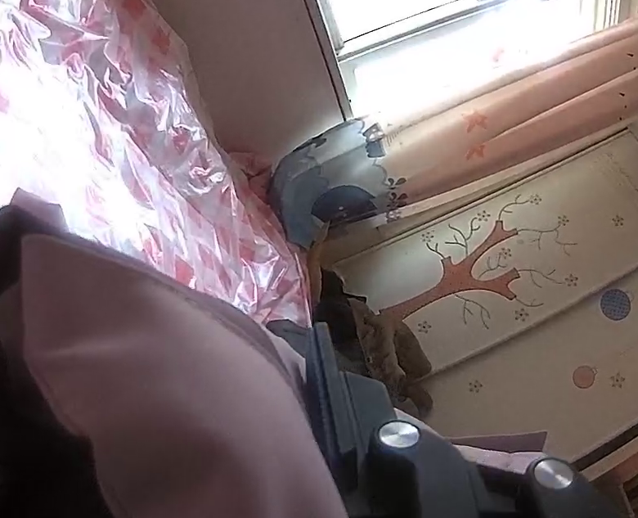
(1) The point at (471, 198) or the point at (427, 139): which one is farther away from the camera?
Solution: point at (471, 198)
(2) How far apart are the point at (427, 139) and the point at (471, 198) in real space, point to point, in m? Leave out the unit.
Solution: 0.68
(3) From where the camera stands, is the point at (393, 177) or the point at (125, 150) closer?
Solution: point at (125, 150)
